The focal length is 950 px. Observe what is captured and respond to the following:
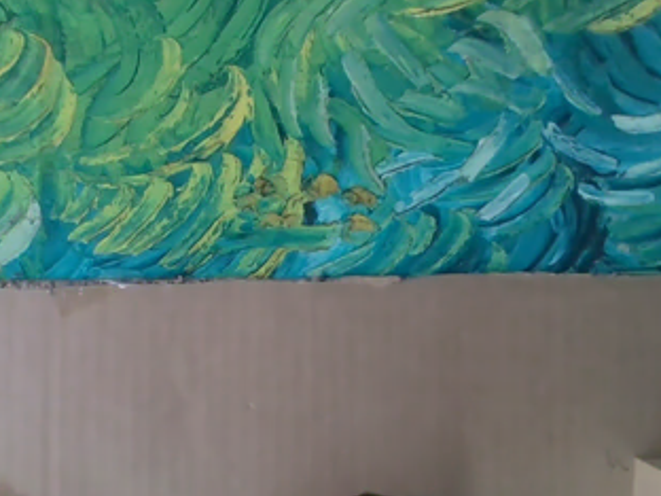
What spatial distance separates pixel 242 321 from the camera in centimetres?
42.0

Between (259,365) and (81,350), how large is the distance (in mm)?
78

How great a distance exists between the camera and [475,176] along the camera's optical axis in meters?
0.44

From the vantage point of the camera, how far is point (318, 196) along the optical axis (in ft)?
1.41

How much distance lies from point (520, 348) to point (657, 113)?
12.3cm

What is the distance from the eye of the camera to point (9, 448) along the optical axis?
15.97 inches

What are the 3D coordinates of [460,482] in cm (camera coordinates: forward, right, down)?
(43.1, 5.7, 10.3)

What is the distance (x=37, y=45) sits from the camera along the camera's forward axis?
413 millimetres

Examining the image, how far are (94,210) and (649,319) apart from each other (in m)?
0.25

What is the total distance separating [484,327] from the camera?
0.43m

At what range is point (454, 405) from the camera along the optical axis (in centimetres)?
43.1

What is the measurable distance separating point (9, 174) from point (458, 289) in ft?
0.67

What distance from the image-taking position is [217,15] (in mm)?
423

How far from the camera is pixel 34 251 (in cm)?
41.3

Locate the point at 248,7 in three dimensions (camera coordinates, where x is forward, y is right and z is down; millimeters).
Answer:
(425, -36, -107)

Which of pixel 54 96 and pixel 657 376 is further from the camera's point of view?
pixel 657 376

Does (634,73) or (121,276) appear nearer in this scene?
(121,276)

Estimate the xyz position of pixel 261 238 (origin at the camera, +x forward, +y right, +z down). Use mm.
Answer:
(425, -31, -4)

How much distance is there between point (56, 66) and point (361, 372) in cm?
19.1

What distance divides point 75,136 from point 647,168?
0.840ft

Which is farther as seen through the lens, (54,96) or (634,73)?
(634,73)
